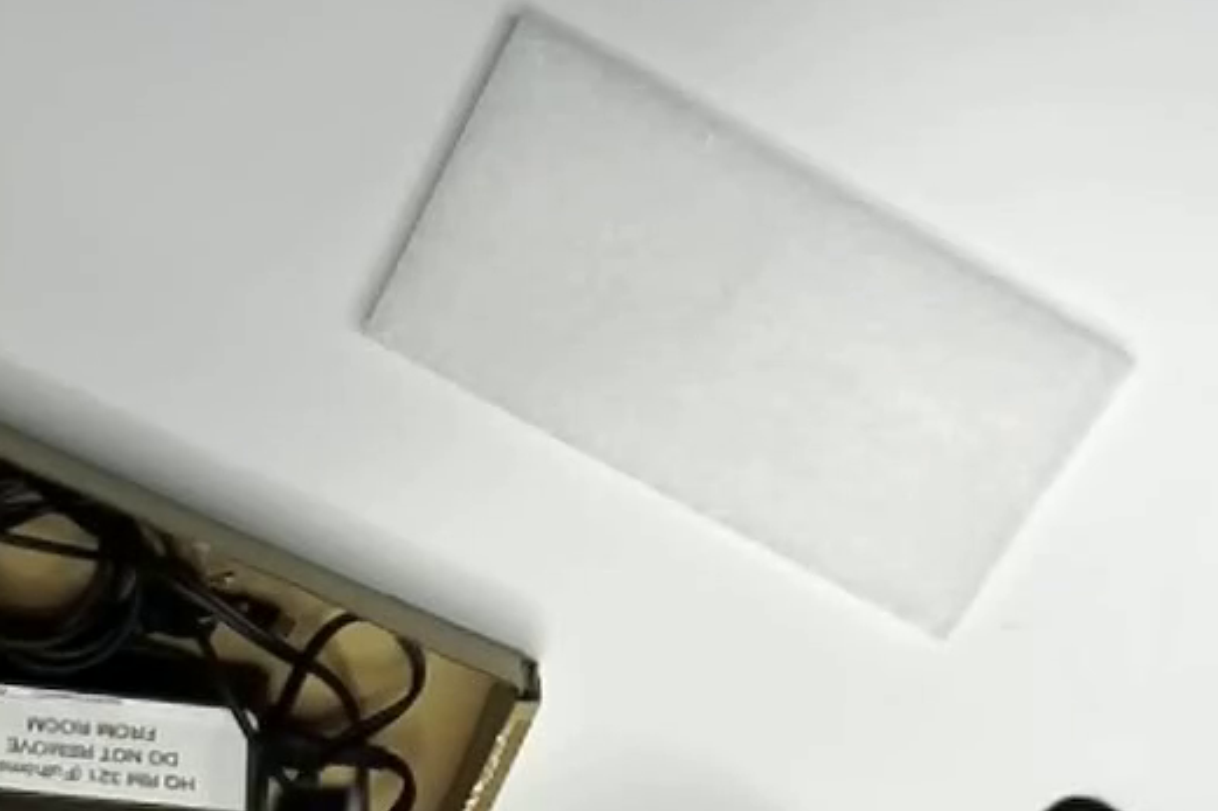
Operator: Please work out how wide the white foam at column 686, row 305 is. Use inches.
Robot: I'd put it at 4.6 inches.
Operator: Please report the distance between the lens and the white foam at column 686, row 305. Use inches.
Robot: Maybe 22.8 inches.
Operator: What's the end-to-end length of the white foam at column 686, row 305? Use inches.
Robot: About 9.2 inches, I think.
